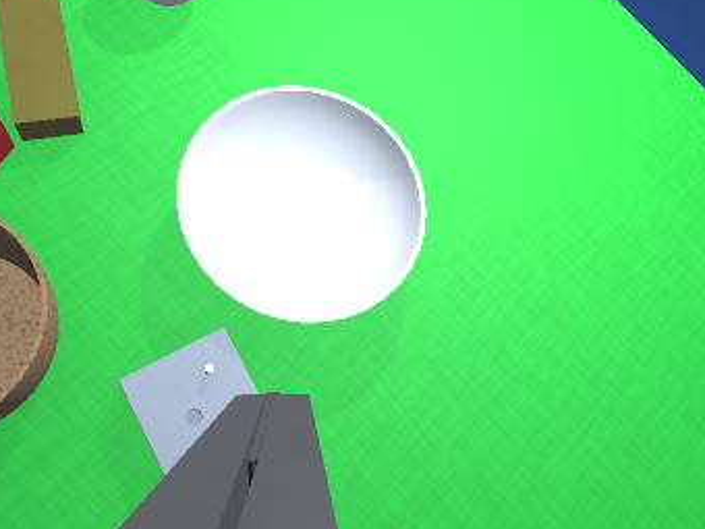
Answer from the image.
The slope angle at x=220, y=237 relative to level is 40 deg.
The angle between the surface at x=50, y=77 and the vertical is 90 deg.
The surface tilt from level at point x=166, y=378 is 0 deg.
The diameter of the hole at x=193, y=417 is 9 mm.
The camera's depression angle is 68 deg.
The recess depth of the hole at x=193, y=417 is 10 mm.
